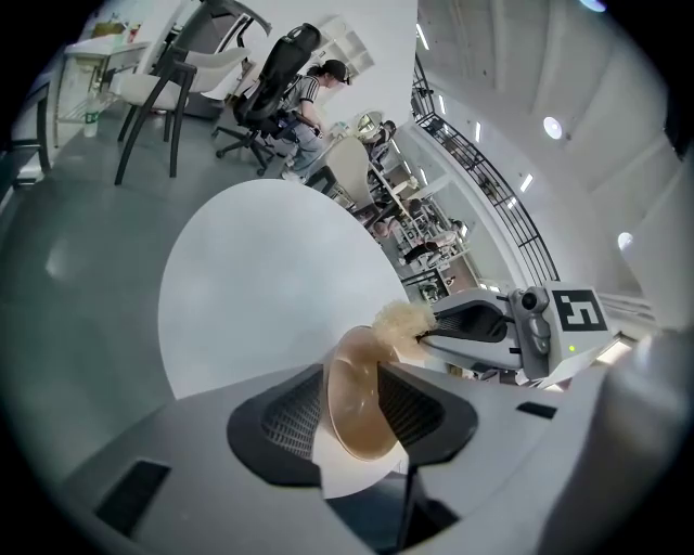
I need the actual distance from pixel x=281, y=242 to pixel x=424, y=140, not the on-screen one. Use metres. Around 6.060 m.
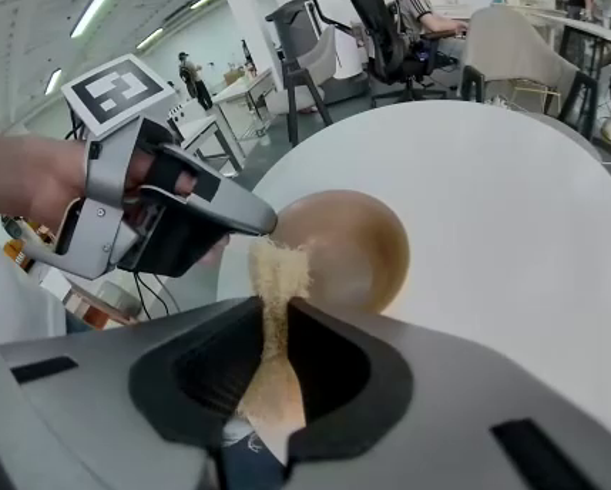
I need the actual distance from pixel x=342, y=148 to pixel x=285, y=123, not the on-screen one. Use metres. Around 1.907 m.
